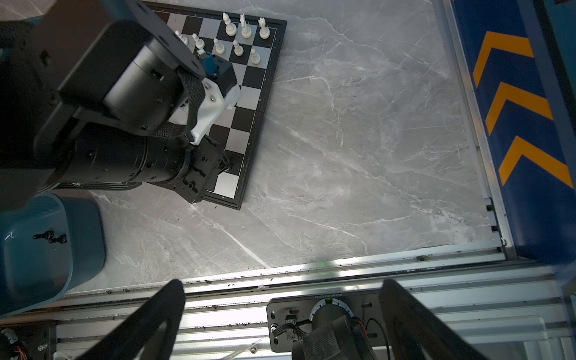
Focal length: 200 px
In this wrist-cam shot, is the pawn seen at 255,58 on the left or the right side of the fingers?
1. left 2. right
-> 1
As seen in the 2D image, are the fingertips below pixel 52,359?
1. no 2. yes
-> 1
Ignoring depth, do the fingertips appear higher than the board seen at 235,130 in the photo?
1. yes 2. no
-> 2
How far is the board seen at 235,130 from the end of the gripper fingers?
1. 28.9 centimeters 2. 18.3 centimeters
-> 1
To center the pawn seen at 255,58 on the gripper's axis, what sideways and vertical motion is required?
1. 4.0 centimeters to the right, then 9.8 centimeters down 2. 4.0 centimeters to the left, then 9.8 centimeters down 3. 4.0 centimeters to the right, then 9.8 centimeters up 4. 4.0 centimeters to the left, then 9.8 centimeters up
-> 4
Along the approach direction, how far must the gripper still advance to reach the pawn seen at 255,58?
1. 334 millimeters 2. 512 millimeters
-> 1
